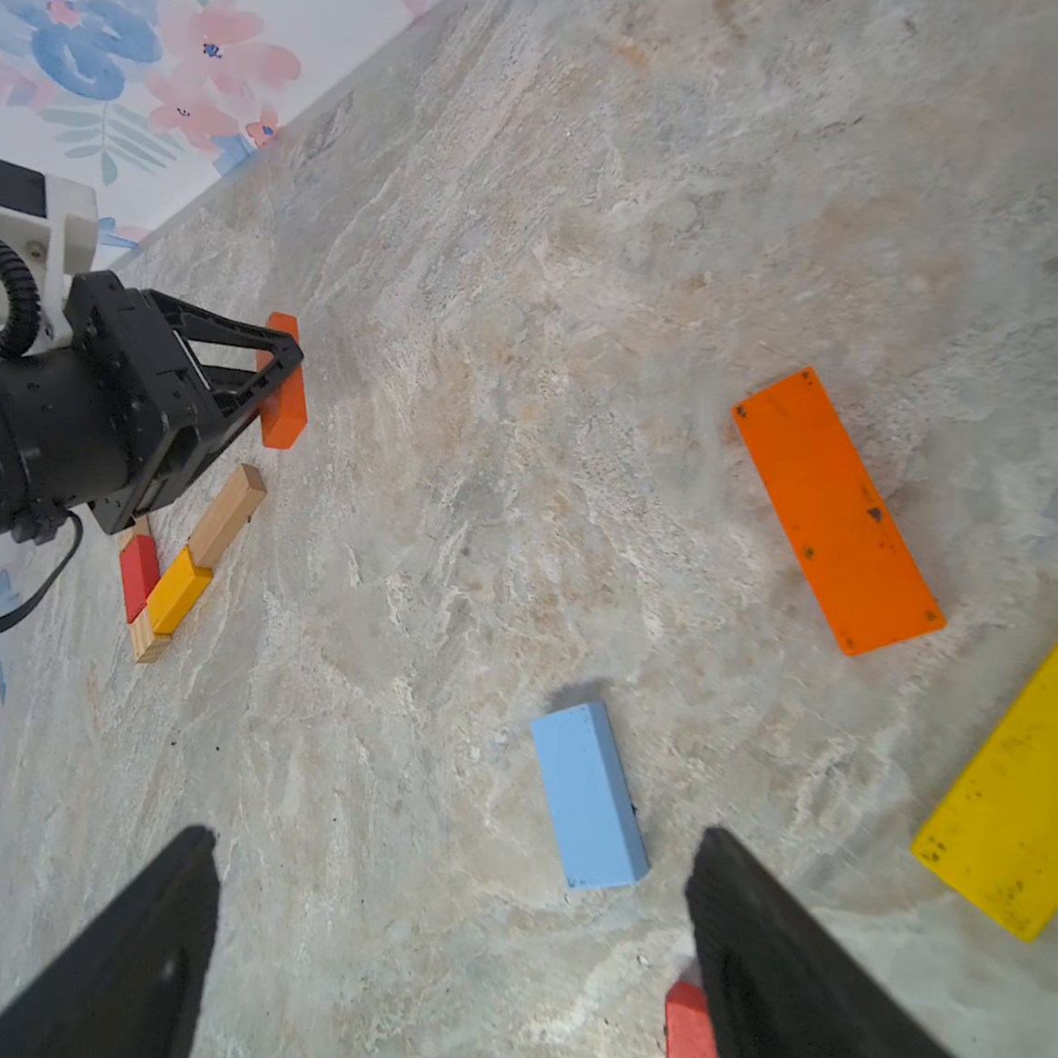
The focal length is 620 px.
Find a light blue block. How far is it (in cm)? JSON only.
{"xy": [575, 745], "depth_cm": 24.6}
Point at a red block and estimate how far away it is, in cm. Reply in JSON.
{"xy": [138, 560], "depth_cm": 48.3}
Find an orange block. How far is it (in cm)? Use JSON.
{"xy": [877, 603], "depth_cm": 19.7}
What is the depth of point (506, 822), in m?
0.276
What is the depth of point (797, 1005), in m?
0.069
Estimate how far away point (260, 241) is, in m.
0.482
